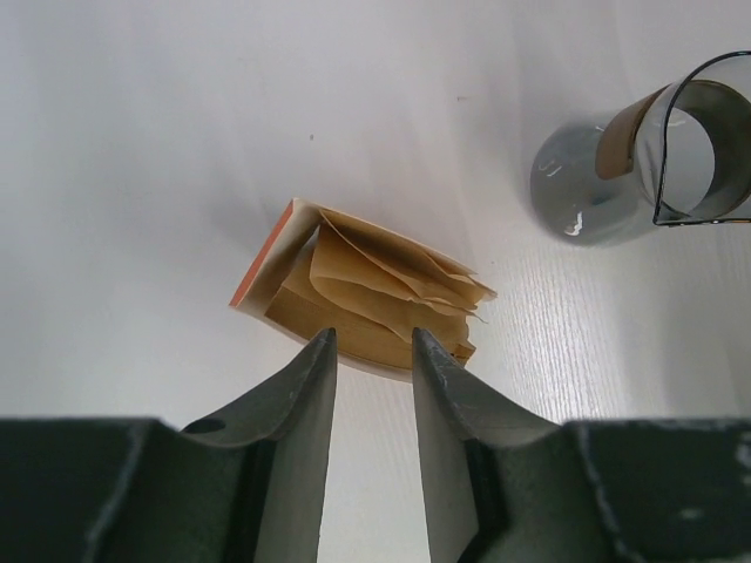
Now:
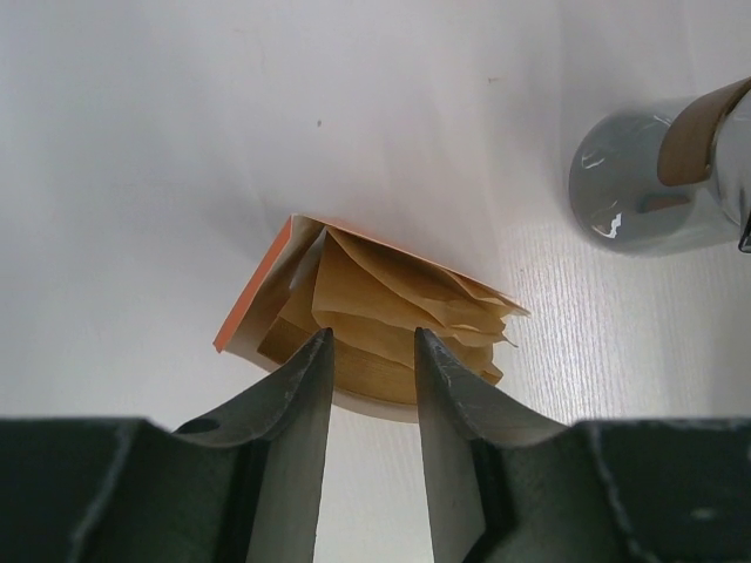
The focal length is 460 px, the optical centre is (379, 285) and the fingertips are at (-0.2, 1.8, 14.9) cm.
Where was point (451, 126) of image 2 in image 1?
[426, 138]
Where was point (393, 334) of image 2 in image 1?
[375, 300]
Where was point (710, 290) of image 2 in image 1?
[658, 276]
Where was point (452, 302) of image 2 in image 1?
[429, 284]
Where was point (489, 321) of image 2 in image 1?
[463, 302]
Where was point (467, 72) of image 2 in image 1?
[439, 91]
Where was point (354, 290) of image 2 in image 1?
[345, 264]
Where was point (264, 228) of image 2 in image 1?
[263, 227]
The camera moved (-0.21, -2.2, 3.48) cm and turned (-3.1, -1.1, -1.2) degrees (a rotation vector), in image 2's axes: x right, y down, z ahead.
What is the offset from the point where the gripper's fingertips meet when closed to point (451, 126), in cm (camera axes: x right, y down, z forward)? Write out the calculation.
Match in image 1: (426, 138)
Lens distortion: small
Corrected for the turn = (426, 138) rotated by (3.1, 1.1, 1.2) degrees = (439, 111)
Shift in y = 111 - 126 = -15 px
Pixels from centre = 111 - 285 = -174 px
Depth = (focal length · move down - pixels from centre · move ahead) / shift = (460 · (-2.2) - (-174) · 3.48) / (-15) = (-1012 - (-605.52)) / (-15) = -406.48 / (-15) = 27.1 cm
Right of the camera = (x - centre x) · depth / focal length = (451 - 379) · 27.1 / 460 = 4.2 cm
Down from the camera = (y - centre y) · depth / focal length = (126 - 285) · 27.1 / 460 = -9.4 cm
Offset = (right, down, depth) - fingertips = (4.2, -9.4, 27.1) - (-0.2, 1.8, 14.9) = (4.4, -11.2, 12.2) cm
Between the fingers? no
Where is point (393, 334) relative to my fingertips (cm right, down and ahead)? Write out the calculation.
Match in image 1: (375, 300)
Lens distortion: small
Corrected for the turn = (375, 300) rotated by (3.1, 1.1, 1.2) degrees = (384, 275)
Shift in y = 275 - 334 = -59 px
Pixels from centre = 275 - 285 = -10 px
Depth = (focal length · move down - pixels from centre · move ahead) / shift = (460 · (-2.2) - (-10) · 3.48) / (-59) = (-1012 - (-34.8)) / (-59) = -977.2 / (-59) = 16.6 cm
Right of the camera = (x - centre x) · depth / focal length = (393 - 379) · 16.6 / 460 = 0.5 cm
Down from the camera = (y - centre y) · depth / focal length = (334 - 285) · 16.6 / 460 = 1.8 cm
Offset = (right, down, depth) - fingertips = (0.5, 1.8, 16.6) - (-0.2, 1.8, 14.9) = (0.7, 0.0, 1.7) cm
Between the fingers? maybe
